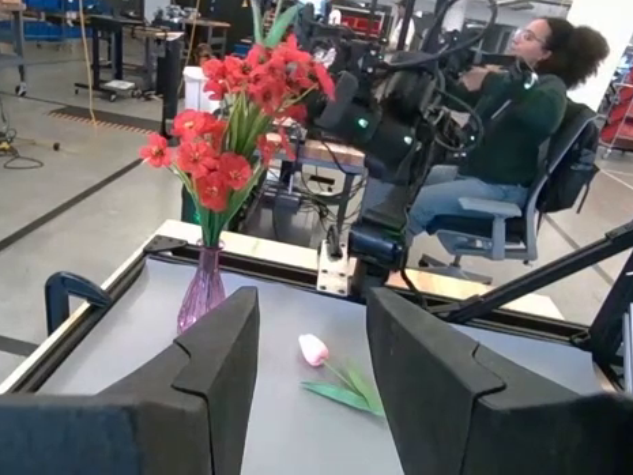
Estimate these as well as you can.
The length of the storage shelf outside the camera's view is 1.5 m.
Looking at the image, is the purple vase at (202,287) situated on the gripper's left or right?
left

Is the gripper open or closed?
It is open.

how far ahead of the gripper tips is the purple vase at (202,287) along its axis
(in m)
about 0.384 metres

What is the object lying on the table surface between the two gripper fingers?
It is a pink and white tulip with a green stem and leaves.

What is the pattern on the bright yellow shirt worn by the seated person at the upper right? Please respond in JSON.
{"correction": "The seated person's top is not bright yellow; it is dark green."}

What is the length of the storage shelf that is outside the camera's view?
1.5 m

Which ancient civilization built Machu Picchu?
The Inca civilization

